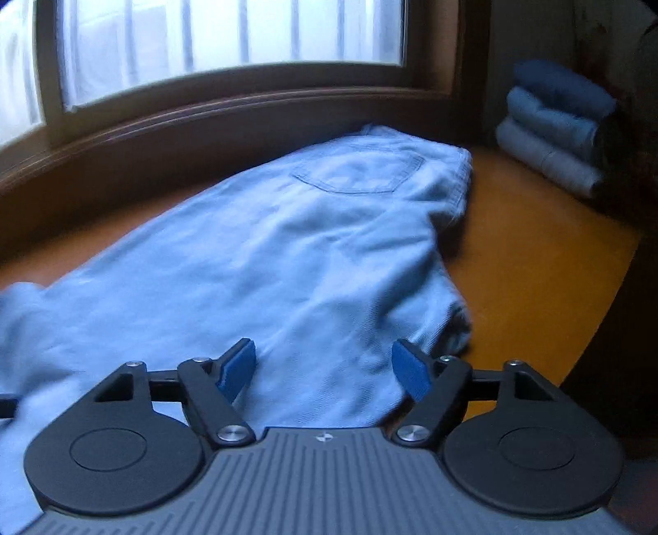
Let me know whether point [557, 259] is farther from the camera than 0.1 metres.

yes

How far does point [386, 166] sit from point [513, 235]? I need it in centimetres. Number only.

14.3

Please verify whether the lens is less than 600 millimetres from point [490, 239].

yes

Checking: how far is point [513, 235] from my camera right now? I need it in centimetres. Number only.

26.0

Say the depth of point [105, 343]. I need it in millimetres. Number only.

158

